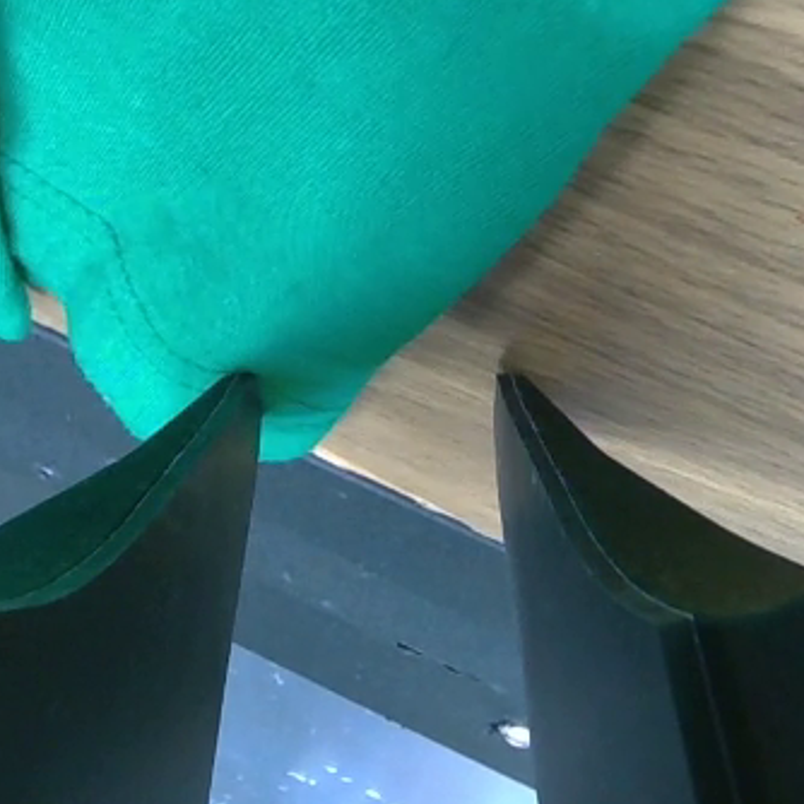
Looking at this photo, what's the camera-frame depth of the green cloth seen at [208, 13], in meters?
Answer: 0.113
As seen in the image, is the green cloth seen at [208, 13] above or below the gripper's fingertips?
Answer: above
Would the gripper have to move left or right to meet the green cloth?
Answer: left
